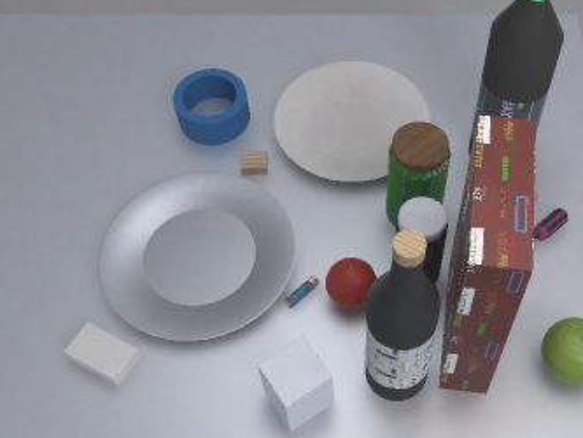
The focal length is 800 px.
(1) Estimate the distance from the camera to the plate at (345, 118). Answer in cm.
Solution: 117.8 cm
(2) Estimate the distance from the camera to the box at (102, 353). Answer in cm.
Solution: 98.5 cm
(3) Estimate the distance from the camera to pixel (70, 69). Answer in cm.
Solution: 126.9 cm
(4) Estimate the distance from the camera to pixel (279, 123). Answer in cm.
Solution: 116.3 cm
(5) Estimate the distance from the camera to pixel (440, 216). Answer in cm.
Solution: 92.2 cm
(6) Estimate the distance from the camera to pixel (188, 388). Answer in cm.
Solution: 97.5 cm
(7) How far off is the box at (102, 353) from the plate at (345, 118)? Answer in cm.
Solution: 47.2 cm
(8) Checking: how far is pixel (471, 77) from my camera right now? Answer in cm.
Solution: 121.0 cm
